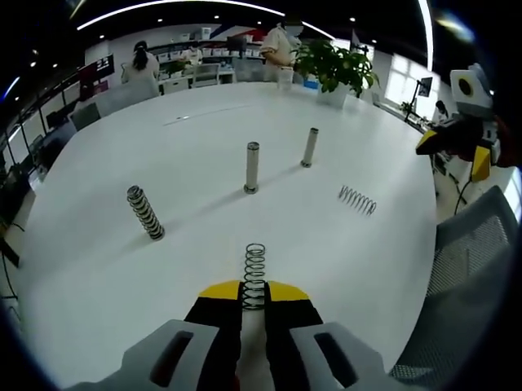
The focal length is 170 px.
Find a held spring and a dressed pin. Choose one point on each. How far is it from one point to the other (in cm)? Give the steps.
Held spring: at (254, 273), depth ≈ 13.2 cm
Dressed pin: at (145, 212), depth ≈ 12.0 cm
Gap in the image plane ≈ 10.2 cm
Depth gap = 13.2 - 12.0 = 1.2 cm
Straight-line distance = √(gap in the image plane² + depth gap²) = √(10.2² + 1.2²) = 10.3 cm
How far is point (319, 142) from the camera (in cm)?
31.9
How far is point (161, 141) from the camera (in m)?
0.290
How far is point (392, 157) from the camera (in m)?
0.333
